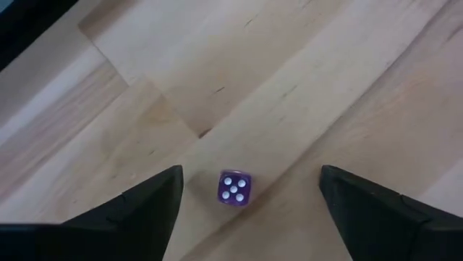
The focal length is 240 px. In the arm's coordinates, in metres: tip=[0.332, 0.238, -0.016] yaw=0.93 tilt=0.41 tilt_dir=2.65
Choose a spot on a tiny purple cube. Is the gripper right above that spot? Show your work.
Tiny purple cube: at (234, 193)
Spot straight below the gripper: (255, 173)
Gap right in the picture ≈ -0.009 m
Gap up in the picture ≈ -0.007 m
Picture right, in the arm's axes = (cos(yaw), sin(yaw)) = (cos(0.93), sin(0.93)) = (0.598, 0.802)
Picture up, in the arm's axes = (-sin(yaw), cos(yaw)) = (-0.802, 0.598)
Move = gap right · picture right + gap up · picture up = -0.009 · (0.598, 0.802) + (-0.007) · (-0.802, 0.598) = (0.000, -0.011) m
Goal = tip + move = (0.332, 0.238) + (0.000, -0.011) = (0.332, 0.227) m
Distance to move = √(0.000² + (-0.011)²) = 0.011 m
Lined up (within 0.02 m)? 0.011 < 0.02, so yes
